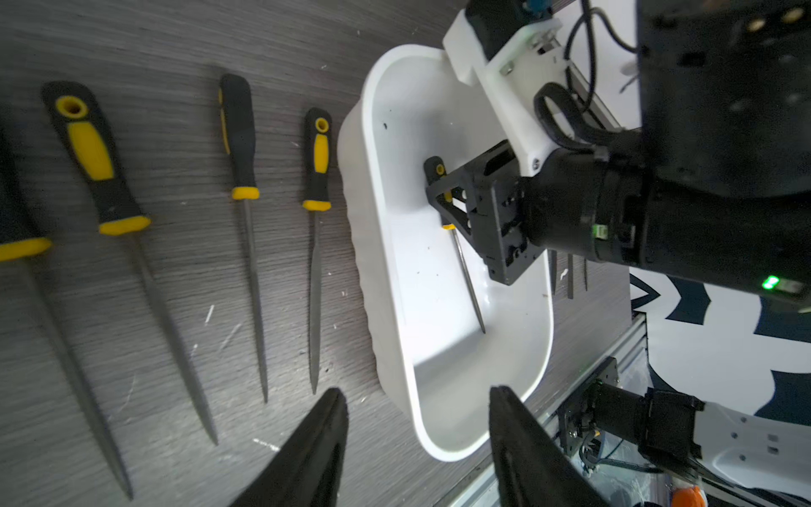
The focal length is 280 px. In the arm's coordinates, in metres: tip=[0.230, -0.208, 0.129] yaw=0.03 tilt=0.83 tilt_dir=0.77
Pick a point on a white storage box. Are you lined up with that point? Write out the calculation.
White storage box: at (418, 115)
Where the gripper would land if lowered straight down: (303, 334)
Error right in the picture ≈ 0.089 m
Error up in the picture ≈ 0.161 m
Picture right, in the arm's axes = (cos(yaw), sin(yaw)) = (cos(0.03), sin(0.03)) = (1.000, 0.030)
Picture up, in the arm's axes = (-sin(yaw), cos(yaw)) = (-0.030, 1.000)
Move = error right · picture right + error up · picture up = 0.089 · (1.000, 0.030) + 0.161 · (-0.030, 1.000) = (0.084, 0.164) m
Goal = tip + move = (0.230, -0.208) + (0.084, 0.164) = (0.314, -0.044) m
Distance to move = √(0.084² + 0.164²) = 0.184 m
Lined up (within 0.02 m)? 0.184 ≥ 0.02, so no
